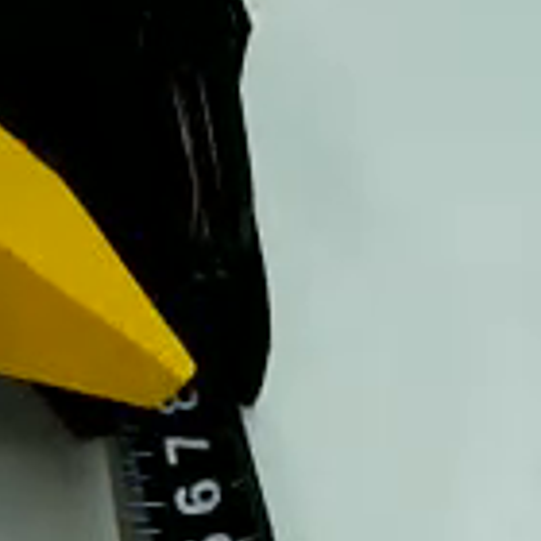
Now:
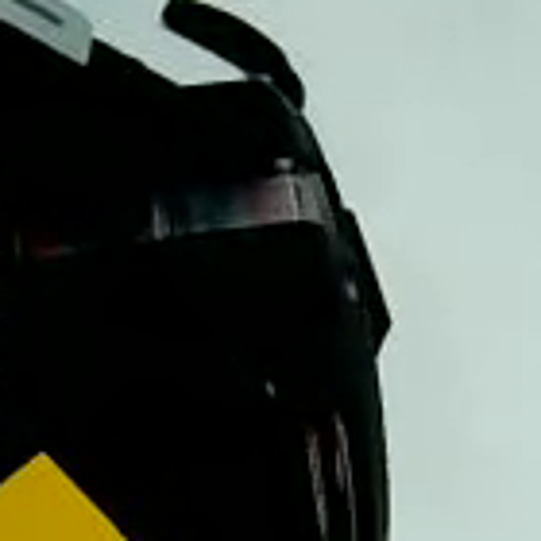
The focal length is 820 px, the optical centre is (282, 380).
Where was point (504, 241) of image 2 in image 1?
[397, 23]
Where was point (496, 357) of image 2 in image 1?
[388, 113]
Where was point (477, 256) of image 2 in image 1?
[372, 35]
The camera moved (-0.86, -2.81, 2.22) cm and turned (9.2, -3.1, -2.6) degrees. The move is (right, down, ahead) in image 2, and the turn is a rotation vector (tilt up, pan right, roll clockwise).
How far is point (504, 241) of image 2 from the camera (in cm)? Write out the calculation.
Match in image 1: (397, 23)
Lens distortion: too large to triangulate
Depth by eye ~ 20.2 cm
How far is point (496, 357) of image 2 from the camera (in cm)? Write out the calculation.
Match in image 1: (388, 113)
Lens distortion: too large to triangulate
Depth by eye ~ 18.0 cm
